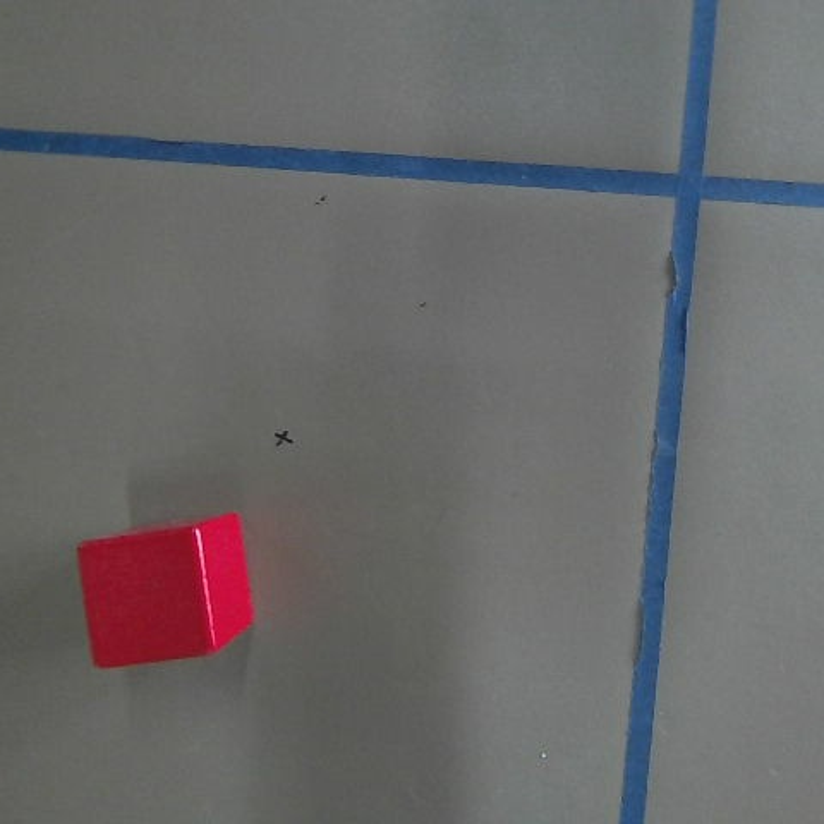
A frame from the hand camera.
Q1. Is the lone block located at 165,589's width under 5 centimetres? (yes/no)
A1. No.

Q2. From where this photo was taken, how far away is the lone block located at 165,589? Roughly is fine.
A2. The distance from the camera to the lone block located at 165,589 is 30 centimetres.

